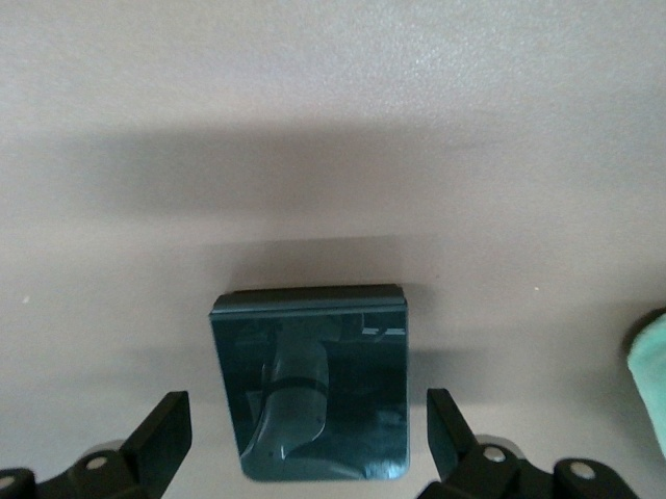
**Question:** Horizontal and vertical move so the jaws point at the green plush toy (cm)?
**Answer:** right 12.2; up 2.3

